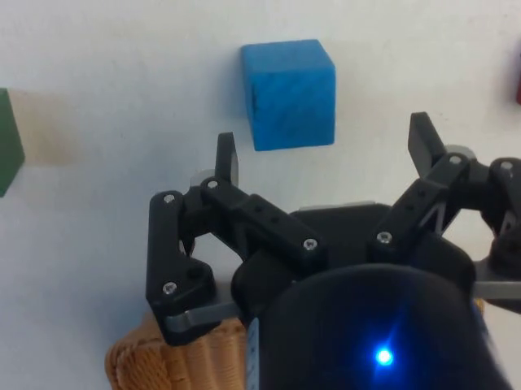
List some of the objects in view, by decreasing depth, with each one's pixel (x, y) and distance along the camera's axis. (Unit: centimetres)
- brown wicker basket: [141, 360], 40.9 cm
- green block: [11, 151], 31.5 cm
- blue cube: [290, 87], 26.9 cm

